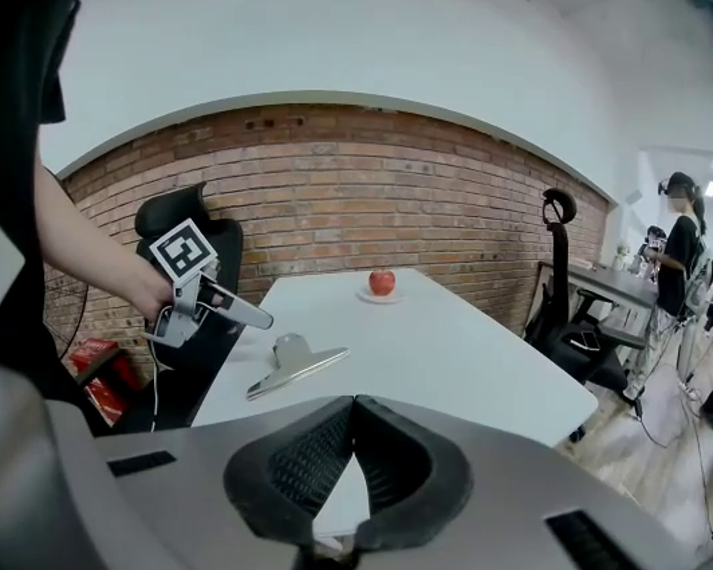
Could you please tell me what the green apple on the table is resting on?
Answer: The apple is actually red, and it is resting on a small white plate.
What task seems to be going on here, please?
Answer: Possibly handling tabletop objects with hand-held grippers.
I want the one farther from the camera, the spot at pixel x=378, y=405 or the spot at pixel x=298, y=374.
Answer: the spot at pixel x=298, y=374
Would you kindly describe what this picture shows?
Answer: A wide-angle view from a gripper shows a white table with a piece of red fruit on a plate and a shiny metal clip-like object, with a person holding a device with a square marker on the left, office chairs, and a brick wall behind.
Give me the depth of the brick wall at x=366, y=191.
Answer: 0.831 metres
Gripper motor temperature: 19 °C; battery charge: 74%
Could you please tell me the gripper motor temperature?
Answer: 19 °C
